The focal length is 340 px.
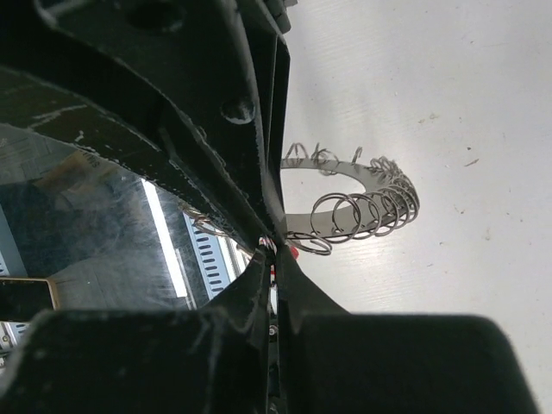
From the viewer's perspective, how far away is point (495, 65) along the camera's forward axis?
350 mm

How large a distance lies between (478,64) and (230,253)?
1.194 feet

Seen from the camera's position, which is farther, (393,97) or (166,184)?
(393,97)

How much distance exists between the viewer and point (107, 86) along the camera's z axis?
68 millimetres

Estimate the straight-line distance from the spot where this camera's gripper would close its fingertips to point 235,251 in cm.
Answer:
31.1

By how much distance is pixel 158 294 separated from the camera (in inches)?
19.35

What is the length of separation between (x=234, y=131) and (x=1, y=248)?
0.619 meters

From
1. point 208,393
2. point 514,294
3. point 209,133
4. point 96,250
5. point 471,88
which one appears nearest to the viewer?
point 208,393

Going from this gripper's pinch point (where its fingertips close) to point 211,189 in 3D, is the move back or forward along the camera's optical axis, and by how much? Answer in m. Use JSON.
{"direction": "back", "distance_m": 0.044}

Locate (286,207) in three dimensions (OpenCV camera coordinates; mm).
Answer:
(12, -3, 426)

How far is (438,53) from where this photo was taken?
35.8 cm

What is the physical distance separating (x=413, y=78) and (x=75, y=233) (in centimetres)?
50.6

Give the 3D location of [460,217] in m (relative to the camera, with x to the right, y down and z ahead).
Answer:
(0.212, 0.010, 0.387)

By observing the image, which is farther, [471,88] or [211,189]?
[471,88]

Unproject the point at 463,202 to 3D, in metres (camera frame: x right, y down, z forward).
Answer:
(0.214, -0.008, 0.383)

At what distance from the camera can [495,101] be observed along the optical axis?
356mm

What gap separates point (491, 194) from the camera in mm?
375

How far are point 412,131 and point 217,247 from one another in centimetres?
28.4

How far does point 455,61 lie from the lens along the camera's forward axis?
1.169ft

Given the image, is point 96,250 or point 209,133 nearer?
point 209,133

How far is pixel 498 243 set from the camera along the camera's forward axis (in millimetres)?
384

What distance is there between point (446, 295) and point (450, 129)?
0.198 meters

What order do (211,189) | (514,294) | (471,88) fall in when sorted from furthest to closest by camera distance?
(514,294), (471,88), (211,189)

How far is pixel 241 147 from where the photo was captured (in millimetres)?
90

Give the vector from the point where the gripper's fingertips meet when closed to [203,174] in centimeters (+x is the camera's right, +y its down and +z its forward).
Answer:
(-2.1, -2.8, -4.9)

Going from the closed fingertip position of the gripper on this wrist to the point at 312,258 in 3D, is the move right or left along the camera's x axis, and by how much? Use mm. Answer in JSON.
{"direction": "right", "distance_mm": 47}

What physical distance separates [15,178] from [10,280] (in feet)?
0.536
